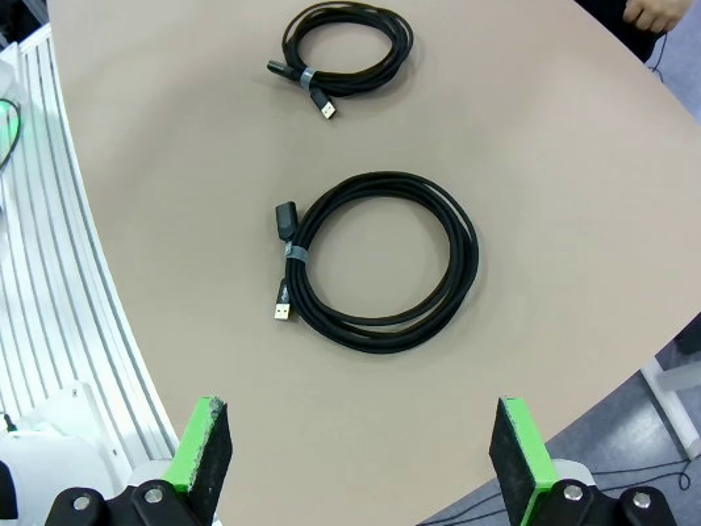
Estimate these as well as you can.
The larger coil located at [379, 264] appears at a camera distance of 387 mm.
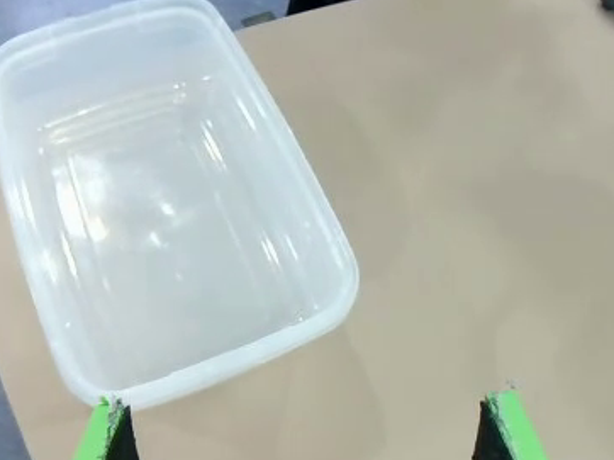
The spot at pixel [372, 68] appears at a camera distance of 664 mm.
